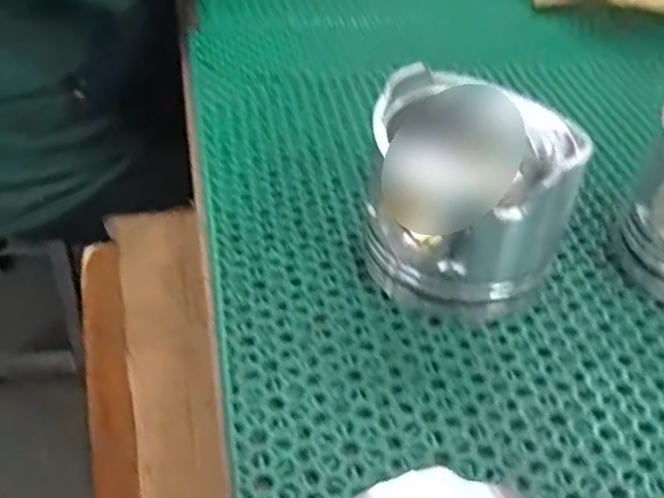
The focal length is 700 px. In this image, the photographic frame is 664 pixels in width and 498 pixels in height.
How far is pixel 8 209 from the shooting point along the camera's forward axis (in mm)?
809

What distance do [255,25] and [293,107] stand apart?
14.8 cm

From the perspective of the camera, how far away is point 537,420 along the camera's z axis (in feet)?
1.126

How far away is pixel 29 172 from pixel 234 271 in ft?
1.557

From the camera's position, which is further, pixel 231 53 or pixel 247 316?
pixel 231 53

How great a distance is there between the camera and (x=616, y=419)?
0.344 m

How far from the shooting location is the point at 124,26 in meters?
0.691

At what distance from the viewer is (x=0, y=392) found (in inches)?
44.07

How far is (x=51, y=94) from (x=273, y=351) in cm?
47.6

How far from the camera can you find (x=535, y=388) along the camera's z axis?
0.358 metres

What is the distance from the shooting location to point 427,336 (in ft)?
1.255

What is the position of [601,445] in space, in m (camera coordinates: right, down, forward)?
(0.128, 0.094, 0.334)

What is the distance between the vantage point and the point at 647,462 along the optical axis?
0.327 m

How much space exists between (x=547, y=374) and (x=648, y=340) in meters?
0.067

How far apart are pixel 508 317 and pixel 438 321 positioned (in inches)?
1.58

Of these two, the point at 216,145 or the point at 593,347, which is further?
the point at 216,145

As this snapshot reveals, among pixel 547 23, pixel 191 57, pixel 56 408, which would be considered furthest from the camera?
pixel 56 408

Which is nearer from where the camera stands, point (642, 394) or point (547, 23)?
point (642, 394)

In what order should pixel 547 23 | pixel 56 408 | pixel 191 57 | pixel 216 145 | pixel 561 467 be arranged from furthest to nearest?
pixel 56 408 > pixel 547 23 > pixel 191 57 > pixel 216 145 > pixel 561 467

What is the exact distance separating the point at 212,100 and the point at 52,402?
75.5 centimetres

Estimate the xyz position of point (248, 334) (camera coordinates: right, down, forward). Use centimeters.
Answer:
(-4.5, 4.6, 37.7)

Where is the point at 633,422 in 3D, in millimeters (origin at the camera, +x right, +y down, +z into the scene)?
(148, 85, 343)

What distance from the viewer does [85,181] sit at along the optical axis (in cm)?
81.7
